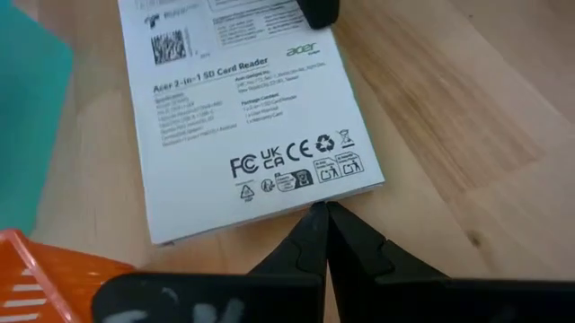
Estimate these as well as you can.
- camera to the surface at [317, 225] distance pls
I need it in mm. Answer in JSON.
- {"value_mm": 82}
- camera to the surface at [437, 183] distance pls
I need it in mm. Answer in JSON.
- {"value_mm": 110}
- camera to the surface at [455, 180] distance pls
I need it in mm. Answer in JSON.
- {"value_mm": 107}
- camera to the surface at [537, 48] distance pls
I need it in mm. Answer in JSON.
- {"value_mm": 109}
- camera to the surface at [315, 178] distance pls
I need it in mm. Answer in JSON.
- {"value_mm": 111}
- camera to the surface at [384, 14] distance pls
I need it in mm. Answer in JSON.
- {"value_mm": 139}
